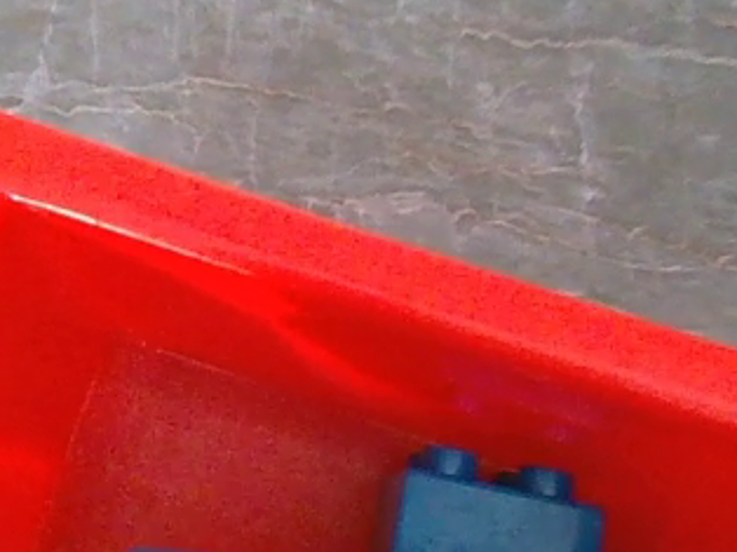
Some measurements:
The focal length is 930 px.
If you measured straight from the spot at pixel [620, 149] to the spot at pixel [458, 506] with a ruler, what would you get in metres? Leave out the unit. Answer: 0.093
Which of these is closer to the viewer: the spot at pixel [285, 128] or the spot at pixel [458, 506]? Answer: spot at pixel [458, 506]
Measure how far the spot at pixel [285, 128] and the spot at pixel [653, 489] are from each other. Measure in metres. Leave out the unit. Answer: 0.103
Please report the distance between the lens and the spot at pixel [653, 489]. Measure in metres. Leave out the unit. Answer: 0.134
